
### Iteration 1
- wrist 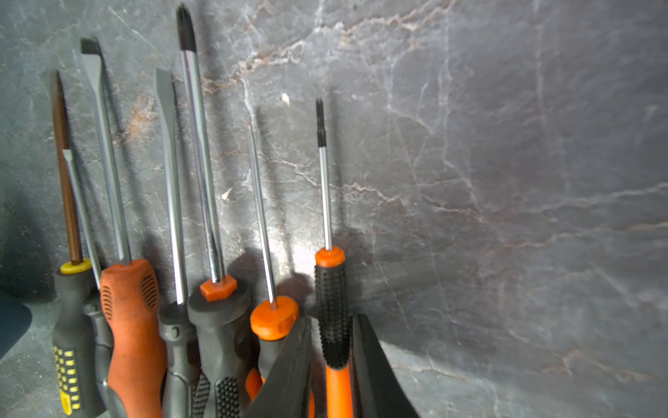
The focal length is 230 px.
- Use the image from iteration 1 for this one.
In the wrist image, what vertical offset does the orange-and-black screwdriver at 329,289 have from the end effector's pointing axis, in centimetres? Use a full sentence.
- The up/down offset of the orange-and-black screwdriver at 329,289 from the tool axis, in the gripper's own frame, is 2.3 cm up.

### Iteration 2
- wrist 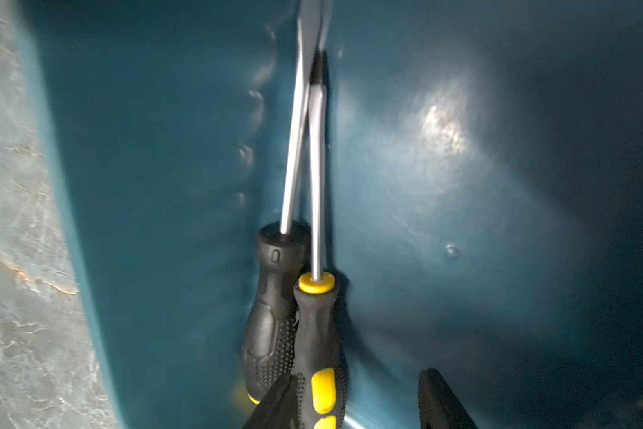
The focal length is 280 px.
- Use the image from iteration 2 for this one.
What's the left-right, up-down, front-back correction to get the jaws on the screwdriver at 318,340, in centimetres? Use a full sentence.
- The fingertips will meet the screwdriver at 318,340 after a gripper-frame move of 2.0 cm to the left, 0.8 cm up and 1.7 cm forward.
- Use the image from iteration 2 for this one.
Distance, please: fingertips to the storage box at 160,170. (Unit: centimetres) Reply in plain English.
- Distance from the fingertips to the storage box at 160,170: 9.1 cm.
